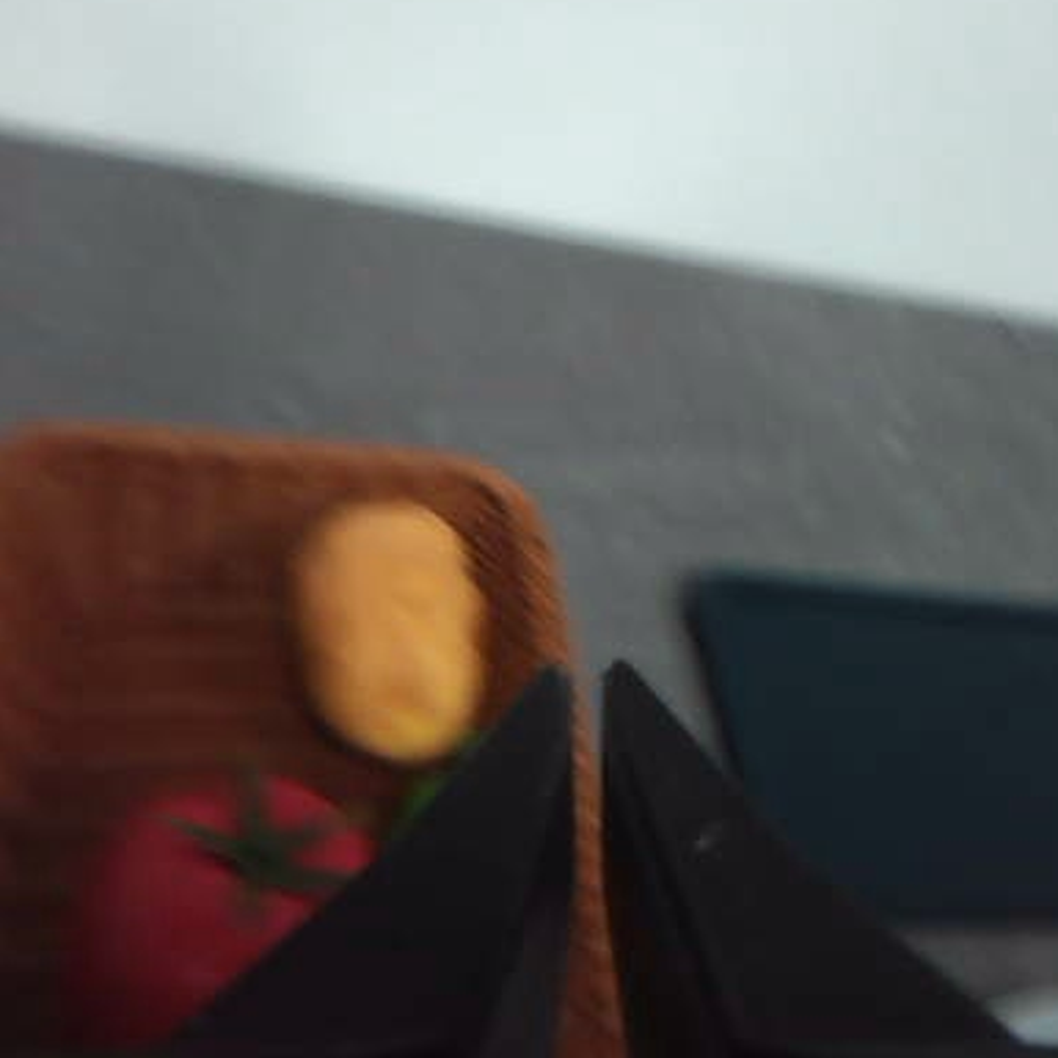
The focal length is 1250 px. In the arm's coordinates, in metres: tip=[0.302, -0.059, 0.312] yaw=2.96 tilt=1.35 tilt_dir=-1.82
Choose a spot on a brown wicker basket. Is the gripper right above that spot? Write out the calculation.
Brown wicker basket: at (20, 679)
Going straight down, the gripper lands: below the image
Error right in the image ≈ -0.112 m
Error up in the image ≈ 0.188 m
Image right, in the arm's axes = (cos(yaw), sin(yaw)) = (cos(2.96), sin(2.96)) = (-0.984, 0.181)
Image up, in the arm's axes = (-sin(yaw), cos(yaw)) = (-0.181, -0.984)
Move = error right × image right + error up × image up = -0.112 × (-0.984, 0.181) + 0.188 × (-0.181, -0.984) = (0.076, -0.205) m
Target = tip + move = (0.302, -0.059) + (0.076, -0.205) = (0.378, -0.264) m
Distance to move = √(0.076² + (-0.205)²) = 0.219 m
Lined up (within 0.02 m)? 0.219 ≥ 0.02, so no
